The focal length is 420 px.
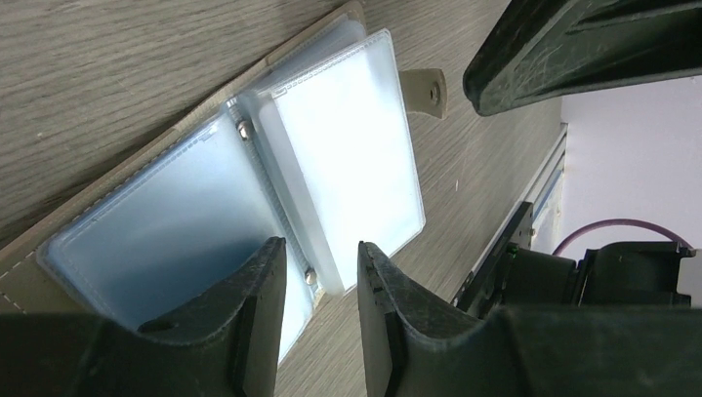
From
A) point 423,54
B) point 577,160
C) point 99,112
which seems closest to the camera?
point 99,112

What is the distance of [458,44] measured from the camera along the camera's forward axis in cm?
27.3

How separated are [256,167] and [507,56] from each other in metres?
0.088

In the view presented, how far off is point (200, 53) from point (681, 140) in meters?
0.641

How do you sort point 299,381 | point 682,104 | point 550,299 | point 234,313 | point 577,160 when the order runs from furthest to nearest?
point 577,160 → point 682,104 → point 550,299 → point 299,381 → point 234,313

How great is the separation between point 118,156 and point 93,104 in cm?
1.4

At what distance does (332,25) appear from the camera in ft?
0.551

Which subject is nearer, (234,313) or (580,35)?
(234,313)

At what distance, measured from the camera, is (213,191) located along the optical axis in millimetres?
122

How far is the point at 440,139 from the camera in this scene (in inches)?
10.84

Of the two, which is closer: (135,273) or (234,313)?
(234,313)

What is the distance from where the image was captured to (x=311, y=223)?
6.18 inches

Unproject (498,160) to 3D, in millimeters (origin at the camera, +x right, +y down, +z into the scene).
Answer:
(132, -34, 386)

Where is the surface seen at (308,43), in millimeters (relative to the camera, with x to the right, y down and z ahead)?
(-16, -59, 158)

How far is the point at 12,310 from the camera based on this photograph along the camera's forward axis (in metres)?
0.092

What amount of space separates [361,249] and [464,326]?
61 mm

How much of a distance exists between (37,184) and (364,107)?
0.108 meters

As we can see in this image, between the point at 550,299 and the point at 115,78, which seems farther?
the point at 550,299

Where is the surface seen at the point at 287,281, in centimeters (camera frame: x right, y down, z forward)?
(-2.3, 3.1, 15.4)

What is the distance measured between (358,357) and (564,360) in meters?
0.216

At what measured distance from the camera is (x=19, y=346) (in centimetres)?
3.1

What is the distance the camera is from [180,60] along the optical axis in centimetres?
11.8

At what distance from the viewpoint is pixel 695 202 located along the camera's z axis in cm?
58.8
